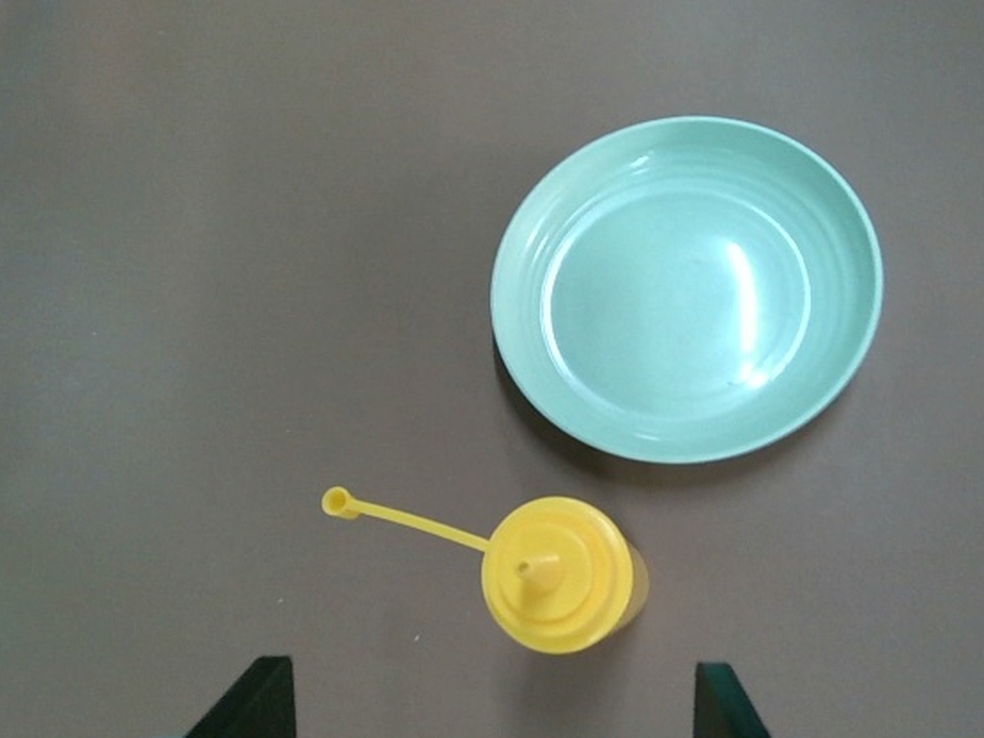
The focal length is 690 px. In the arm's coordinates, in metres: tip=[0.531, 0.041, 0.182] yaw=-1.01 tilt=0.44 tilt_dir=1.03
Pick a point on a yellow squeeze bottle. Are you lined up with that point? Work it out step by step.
Yellow squeeze bottle: at (556, 574)
Spot straight below the gripper: (598, 646)
Gap right in the image ≈ 0.009 m (measured in the arm's xy plane; from this camera angle, the point appears left of the landing spot)
Gap up in the image ≈ 0.025 m
Image right, in the arm's axes = (cos(yaw), sin(yaw)) = (cos(-1.01), sin(-1.01)) = (0.532, -0.847)
Image up, in the arm's axes = (-sin(yaw), cos(yaw)) = (0.847, 0.532)
Move = gap right × image right + gap up × image up = 0.009 × (0.532, -0.847) + 0.025 × (0.847, 0.532) = (0.026, 0.006) m
New position = tip + move = (0.531, 0.041) + (0.026, 0.006) = (0.557, 0.047) m
Distance to move = √(0.026² + 0.006²) = 0.027 m
Lined up (within 0.02 m)? 0.027 ≥ 0.02, so no
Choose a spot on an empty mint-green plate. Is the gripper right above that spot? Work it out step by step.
Empty mint-green plate: at (689, 285)
Spot straight below the gripper: (598, 646)
Gap right in the image ≈ 0.056 m
Gap up in the image ≈ 0.187 m
Image right, in the arm's axes = (cos(yaw), sin(yaw)) = (cos(-1.01), sin(-1.01)) = (0.532, -0.847)
Image up, in the arm's axes = (-sin(yaw), cos(yaw)) = (0.847, 0.532)
Move = gap right × image right + gap up × image up = 0.056 × (0.532, -0.847) + 0.187 × (0.847, 0.532) = (0.188, 0.052) m
New position = tip + move = (0.531, 0.041) + (0.188, 0.052) = (0.719, 0.093) m
Distance to move = √(0.188² + 0.052²) = 0.195 m
Lined up (within 0.02 m)? 0.195 ≥ 0.02, so no
